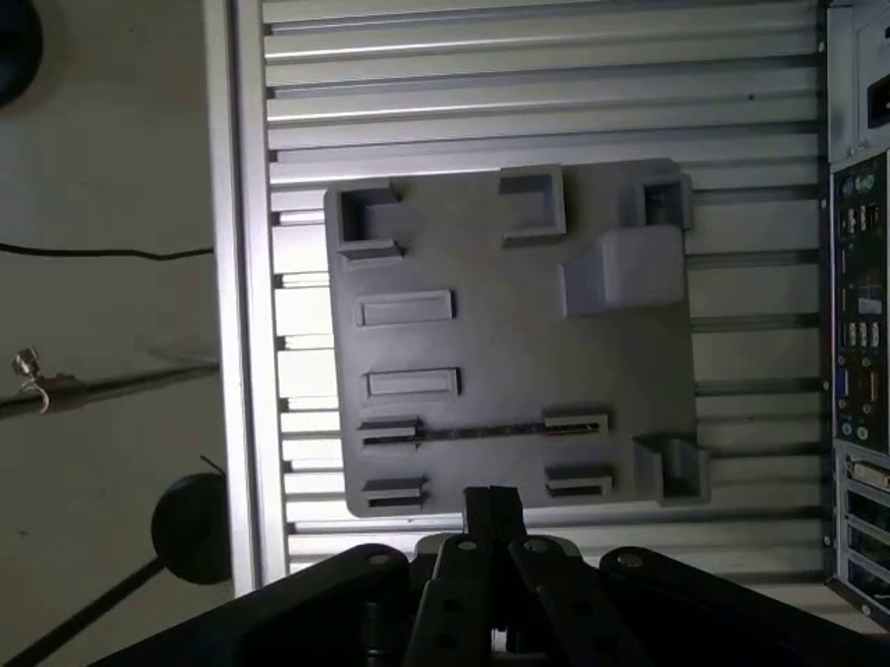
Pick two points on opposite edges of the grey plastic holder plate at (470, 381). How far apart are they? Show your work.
Physical size ≈ 21.5 cm
Edge pixels: (337, 354), (689, 328)
Size in pixels = sqrt((689 - 337)^2 + (354 - 328)^2) = 353 px
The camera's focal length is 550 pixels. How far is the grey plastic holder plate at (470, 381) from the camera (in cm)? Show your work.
Distance from the camera = focal length * physical size / size in pixels = 550 * 21.5 / 353 = 33.5 cm
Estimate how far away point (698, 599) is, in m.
0.099
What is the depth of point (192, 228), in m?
1.157
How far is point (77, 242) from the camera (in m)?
1.174
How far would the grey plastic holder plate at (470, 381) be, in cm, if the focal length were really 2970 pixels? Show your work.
Distance from the camera = focal length * physical size / size in pixels = 2970 * 21.5 / 353 = 180.9 cm
